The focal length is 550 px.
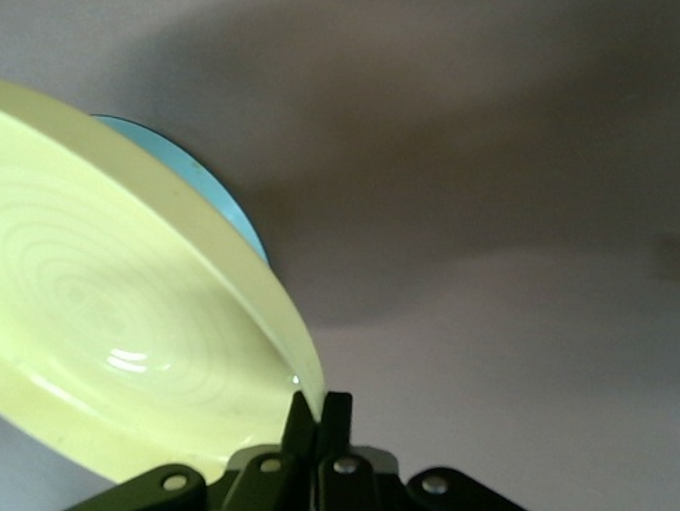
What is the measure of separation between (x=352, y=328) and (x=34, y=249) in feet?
0.631

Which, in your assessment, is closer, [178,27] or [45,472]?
[178,27]

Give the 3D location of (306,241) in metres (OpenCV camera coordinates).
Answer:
(-0.018, -0.008, 0.302)

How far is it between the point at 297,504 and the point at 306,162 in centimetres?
18.0

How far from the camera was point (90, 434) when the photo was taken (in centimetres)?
21.4

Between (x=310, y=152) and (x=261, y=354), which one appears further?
(x=310, y=152)

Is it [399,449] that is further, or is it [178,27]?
[399,449]

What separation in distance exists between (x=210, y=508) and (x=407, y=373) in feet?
0.752

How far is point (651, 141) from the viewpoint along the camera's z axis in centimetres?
19.6

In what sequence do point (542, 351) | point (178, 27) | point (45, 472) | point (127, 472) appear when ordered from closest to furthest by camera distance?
point (127, 472)
point (178, 27)
point (542, 351)
point (45, 472)

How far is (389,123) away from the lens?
0.238 m

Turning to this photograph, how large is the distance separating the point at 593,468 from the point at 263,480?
10.45 inches

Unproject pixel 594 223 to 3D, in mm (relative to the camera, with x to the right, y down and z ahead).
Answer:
(108, -14, 225)

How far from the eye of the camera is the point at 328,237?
293 mm

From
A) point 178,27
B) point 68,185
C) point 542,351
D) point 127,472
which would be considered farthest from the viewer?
point 542,351

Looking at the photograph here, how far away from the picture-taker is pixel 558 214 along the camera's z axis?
0.230 m

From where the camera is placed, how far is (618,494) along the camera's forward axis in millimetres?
316

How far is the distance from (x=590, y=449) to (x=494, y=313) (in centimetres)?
10.4

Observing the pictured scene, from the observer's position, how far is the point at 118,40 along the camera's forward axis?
0.274 meters

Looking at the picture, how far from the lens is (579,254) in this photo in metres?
0.237

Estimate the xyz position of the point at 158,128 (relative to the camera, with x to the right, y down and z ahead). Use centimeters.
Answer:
(-10.0, -7.0, 29.9)

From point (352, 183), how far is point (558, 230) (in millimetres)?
98

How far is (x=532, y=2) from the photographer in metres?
0.186
